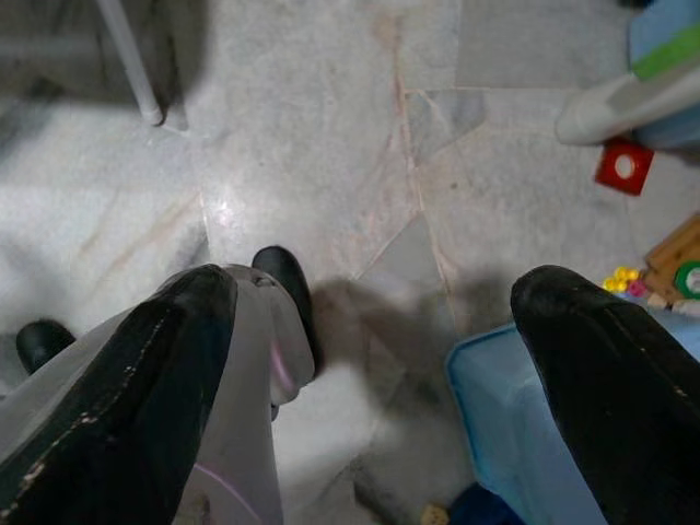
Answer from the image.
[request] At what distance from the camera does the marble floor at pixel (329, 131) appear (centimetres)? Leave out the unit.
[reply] 60.0
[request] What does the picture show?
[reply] A view down past two dark gripper fingers at a grey marble-like floor, with a person's legs and dark shoes on the left and a blue plastic bin and colourful toy-like pieces on the right.
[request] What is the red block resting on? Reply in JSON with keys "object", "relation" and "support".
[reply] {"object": "red block", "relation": "on", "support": "floor"}
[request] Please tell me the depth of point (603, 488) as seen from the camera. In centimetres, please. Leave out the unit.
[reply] 7.4
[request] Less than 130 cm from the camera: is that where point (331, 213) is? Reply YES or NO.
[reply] YES
